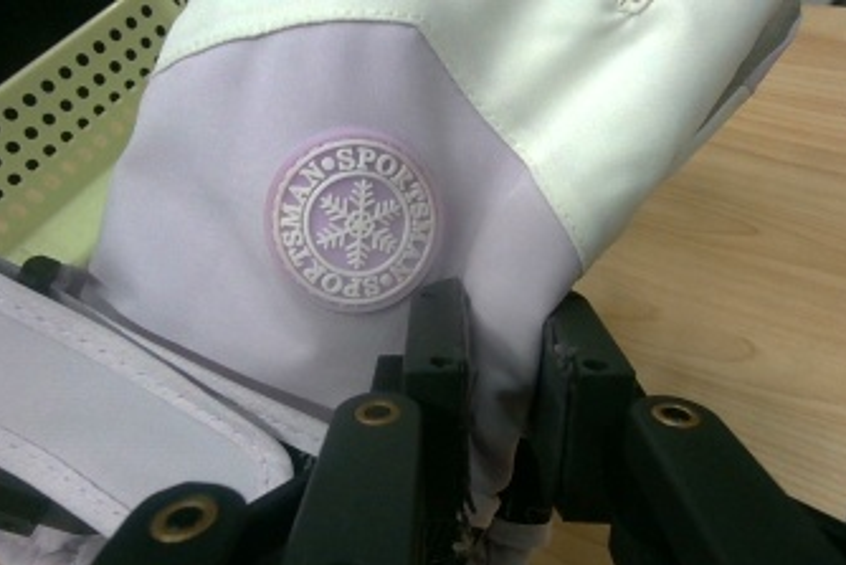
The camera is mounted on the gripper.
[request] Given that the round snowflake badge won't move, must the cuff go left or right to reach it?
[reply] left
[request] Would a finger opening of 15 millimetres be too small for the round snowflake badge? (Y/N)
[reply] Y
